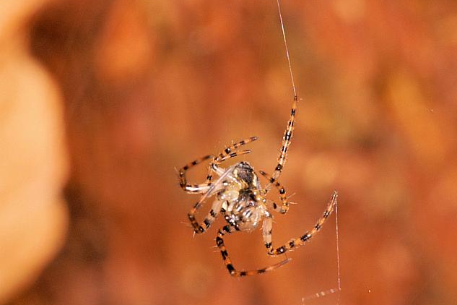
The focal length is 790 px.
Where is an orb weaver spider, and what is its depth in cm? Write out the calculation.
Position in the image: (246, 199)
Opposite edges: (210, 155), (289, 259)
Size in pixels = √((289 − 210)² + (259 − 155)²) = 131 px
Real size ≈ 1.5 cm
Depth = focal length × real size ÷ size in pixels = 790 × 1.5 ÷ 131 = 9.0 cm
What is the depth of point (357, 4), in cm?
11.6
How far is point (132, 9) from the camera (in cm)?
12.0
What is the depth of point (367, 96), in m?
0.116
